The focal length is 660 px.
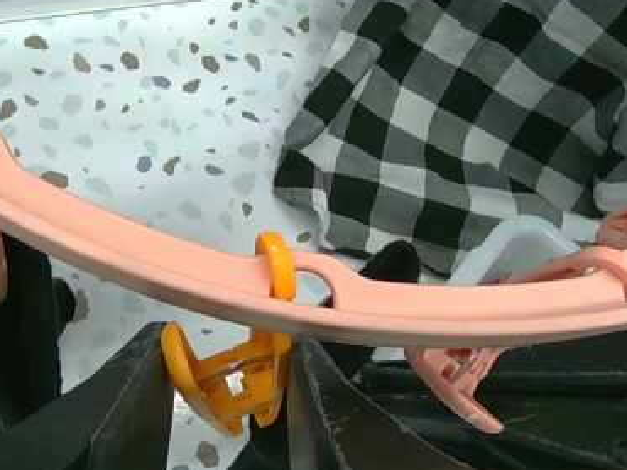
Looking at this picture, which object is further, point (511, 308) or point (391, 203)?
point (391, 203)

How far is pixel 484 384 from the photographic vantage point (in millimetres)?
194

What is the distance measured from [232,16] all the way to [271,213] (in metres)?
0.200

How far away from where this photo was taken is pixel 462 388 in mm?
165

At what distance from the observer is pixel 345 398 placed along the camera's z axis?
100 mm

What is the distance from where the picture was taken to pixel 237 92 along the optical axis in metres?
0.576

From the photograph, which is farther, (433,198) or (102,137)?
(433,198)

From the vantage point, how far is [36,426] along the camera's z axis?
0.085 metres

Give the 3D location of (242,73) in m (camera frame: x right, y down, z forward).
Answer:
(-0.064, -0.144, 0.586)

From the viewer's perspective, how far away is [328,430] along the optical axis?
87 millimetres

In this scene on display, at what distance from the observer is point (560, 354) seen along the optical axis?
0.635 ft

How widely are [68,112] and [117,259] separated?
1.492 ft

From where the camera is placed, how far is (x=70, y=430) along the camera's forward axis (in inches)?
3.31

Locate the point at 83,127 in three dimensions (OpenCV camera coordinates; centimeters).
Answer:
(-18.4, -8.6, 51.3)

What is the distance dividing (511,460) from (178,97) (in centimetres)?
44.0

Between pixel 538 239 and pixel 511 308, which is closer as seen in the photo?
pixel 511 308

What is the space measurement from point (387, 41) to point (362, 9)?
0.115 feet
